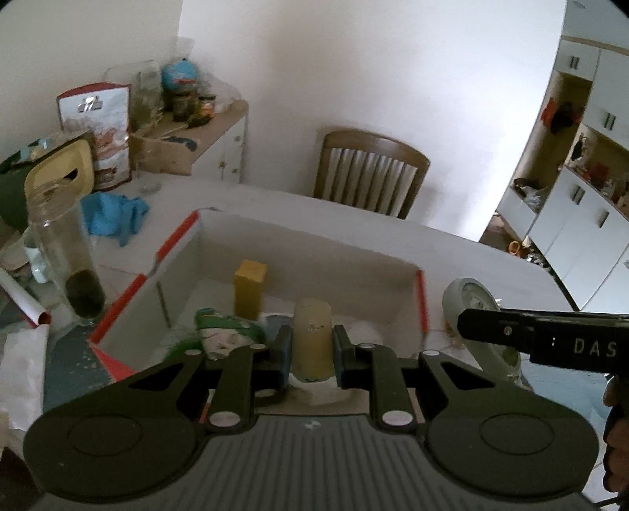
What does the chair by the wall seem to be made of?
The chair seems to be made of wood.
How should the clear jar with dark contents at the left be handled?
Grip gently and keep it upright
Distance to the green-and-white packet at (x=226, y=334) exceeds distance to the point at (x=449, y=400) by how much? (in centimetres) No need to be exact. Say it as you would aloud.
twenty-two centimetres
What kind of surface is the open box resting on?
A cluttered white table
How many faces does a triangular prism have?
Five faces
